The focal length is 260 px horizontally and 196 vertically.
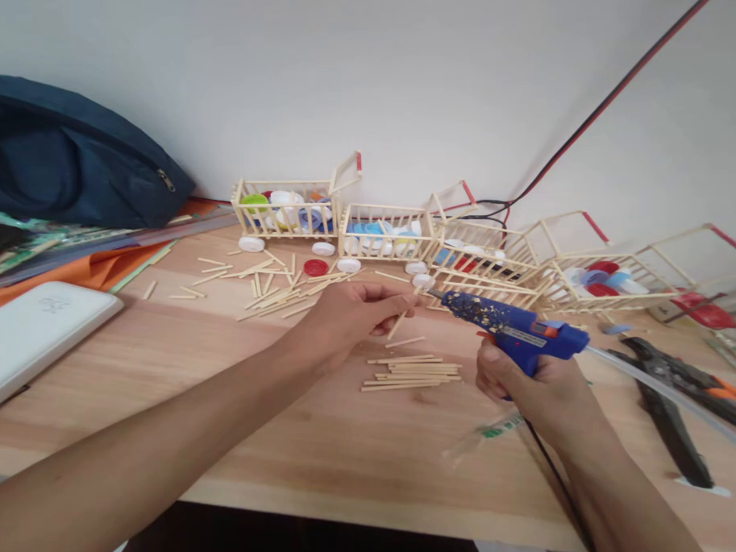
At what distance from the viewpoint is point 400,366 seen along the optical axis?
0.896 ft

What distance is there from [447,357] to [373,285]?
148mm

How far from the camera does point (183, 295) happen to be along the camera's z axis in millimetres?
286

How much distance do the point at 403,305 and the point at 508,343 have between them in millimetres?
90

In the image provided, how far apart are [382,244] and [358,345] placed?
0.162m

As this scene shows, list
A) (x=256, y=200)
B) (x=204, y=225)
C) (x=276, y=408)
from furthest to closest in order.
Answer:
(x=204, y=225) > (x=256, y=200) > (x=276, y=408)

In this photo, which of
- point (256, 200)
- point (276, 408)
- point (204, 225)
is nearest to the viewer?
point (276, 408)

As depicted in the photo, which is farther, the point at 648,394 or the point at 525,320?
the point at 648,394

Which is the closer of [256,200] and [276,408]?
[276,408]

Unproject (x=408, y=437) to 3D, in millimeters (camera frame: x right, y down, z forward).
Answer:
(36, 189, 229)

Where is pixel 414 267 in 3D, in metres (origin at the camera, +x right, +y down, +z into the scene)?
(0.066, -0.016, 0.367)

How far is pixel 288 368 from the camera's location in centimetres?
16.8

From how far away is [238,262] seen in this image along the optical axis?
0.333m

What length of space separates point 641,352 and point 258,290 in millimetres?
510

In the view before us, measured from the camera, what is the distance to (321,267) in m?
0.347

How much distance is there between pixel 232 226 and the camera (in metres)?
0.379

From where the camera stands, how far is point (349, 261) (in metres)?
0.338

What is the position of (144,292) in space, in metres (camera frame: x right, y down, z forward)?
(-0.249, 0.023, 0.283)

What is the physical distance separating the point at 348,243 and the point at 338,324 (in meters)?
0.170

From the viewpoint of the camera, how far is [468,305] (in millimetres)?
211

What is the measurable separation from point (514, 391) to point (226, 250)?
14.77 inches

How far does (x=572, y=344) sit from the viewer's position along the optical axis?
17.3 cm
